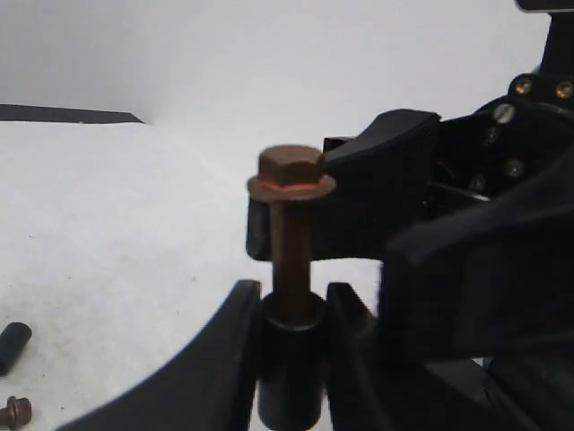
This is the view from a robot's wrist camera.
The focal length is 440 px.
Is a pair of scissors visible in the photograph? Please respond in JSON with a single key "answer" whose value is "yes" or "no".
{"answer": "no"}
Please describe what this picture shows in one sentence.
A copper-coloured bolt stands upright with its lower end in a black cylindrical piece among black gripper parts, above a pale surface on which another dark cylinder and a similar bolt are partly visible at the left.
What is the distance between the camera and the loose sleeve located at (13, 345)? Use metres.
0.303
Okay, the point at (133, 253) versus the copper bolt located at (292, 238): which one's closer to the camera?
copper bolt located at (292, 238)
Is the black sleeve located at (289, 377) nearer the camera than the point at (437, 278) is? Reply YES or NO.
NO
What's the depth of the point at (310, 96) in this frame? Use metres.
0.702
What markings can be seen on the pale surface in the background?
Faint smudges and small dark specks
